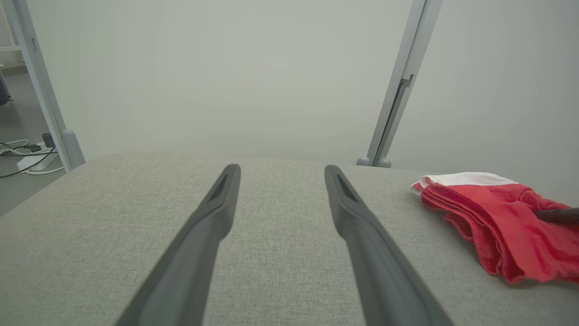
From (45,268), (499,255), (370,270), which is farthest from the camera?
(499,255)

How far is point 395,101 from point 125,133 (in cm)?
85.4

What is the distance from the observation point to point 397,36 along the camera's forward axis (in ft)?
1.82

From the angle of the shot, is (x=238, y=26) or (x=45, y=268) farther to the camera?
(x=238, y=26)

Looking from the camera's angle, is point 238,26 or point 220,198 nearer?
point 220,198

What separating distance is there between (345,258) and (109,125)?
32.61 inches

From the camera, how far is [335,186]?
0.09 metres

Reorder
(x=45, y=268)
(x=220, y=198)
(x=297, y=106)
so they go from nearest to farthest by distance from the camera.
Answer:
(x=220, y=198) < (x=45, y=268) < (x=297, y=106)

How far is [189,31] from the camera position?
56.9 cm

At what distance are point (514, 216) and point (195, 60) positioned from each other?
702mm

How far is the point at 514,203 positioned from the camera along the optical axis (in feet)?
0.81

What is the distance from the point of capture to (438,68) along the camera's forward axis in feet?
1.92

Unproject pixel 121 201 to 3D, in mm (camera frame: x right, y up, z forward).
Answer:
(-210, -58, 273)

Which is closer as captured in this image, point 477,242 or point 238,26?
point 477,242

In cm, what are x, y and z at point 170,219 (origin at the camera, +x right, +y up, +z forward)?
(-13.4, -7.4, 24.9)

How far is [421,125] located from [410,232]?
0.51 metres

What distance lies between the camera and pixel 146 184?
31.0 cm

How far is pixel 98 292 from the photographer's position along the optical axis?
0.566ft

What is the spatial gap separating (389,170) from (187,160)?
359mm

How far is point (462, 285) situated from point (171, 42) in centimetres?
74.2

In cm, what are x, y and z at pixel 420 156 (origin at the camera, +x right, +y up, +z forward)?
(42.3, -0.7, 71.4)

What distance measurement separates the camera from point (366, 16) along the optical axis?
53.8 cm

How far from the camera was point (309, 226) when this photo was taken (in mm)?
256
